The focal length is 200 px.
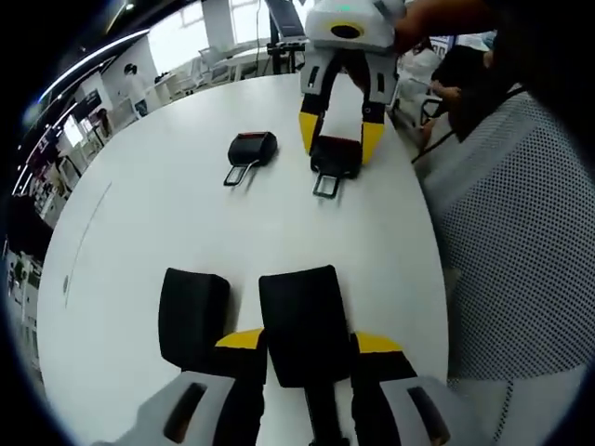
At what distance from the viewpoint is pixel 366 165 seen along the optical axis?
0.213 meters

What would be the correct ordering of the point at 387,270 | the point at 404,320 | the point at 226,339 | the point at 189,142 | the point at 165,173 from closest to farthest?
the point at 226,339
the point at 404,320
the point at 387,270
the point at 165,173
the point at 189,142

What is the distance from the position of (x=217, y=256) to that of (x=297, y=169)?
0.126m

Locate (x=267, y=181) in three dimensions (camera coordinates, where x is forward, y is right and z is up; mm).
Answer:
(204, -42, 59)

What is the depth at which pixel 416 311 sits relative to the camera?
0.437 ft

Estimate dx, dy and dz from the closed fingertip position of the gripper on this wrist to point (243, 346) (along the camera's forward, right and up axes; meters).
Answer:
(-0.032, -0.035, 0.004)

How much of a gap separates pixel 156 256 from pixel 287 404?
18.7 cm

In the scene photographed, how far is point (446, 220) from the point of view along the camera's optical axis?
0.591 ft

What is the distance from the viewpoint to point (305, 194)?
19.2 centimetres

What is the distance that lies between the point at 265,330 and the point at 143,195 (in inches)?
10.55

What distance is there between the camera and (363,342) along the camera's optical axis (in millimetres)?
87

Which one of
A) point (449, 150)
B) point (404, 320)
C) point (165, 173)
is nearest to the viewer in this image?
point (404, 320)

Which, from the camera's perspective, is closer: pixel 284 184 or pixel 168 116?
pixel 284 184

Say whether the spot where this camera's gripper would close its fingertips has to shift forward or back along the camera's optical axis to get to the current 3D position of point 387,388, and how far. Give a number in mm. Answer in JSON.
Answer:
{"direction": "back", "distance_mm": 68}

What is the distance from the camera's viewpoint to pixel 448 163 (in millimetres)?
171

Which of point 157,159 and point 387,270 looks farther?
point 157,159

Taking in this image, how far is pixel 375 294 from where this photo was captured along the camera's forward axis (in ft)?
0.470

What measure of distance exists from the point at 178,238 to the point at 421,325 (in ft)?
0.790

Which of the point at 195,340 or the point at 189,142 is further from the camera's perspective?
the point at 189,142

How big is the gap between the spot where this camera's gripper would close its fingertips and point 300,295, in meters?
0.026

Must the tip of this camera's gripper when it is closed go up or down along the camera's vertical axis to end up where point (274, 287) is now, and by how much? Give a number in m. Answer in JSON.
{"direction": "up", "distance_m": 0.027}

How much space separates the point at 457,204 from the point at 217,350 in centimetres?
24.1

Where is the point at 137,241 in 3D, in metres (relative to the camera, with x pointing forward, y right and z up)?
(0.175, -0.207, -0.006)

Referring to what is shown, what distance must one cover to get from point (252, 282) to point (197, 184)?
14.7 cm

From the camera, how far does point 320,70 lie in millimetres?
153

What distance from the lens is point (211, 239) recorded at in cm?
17.2

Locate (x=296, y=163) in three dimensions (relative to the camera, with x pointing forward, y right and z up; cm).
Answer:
(21.7, -1.2, 8.5)
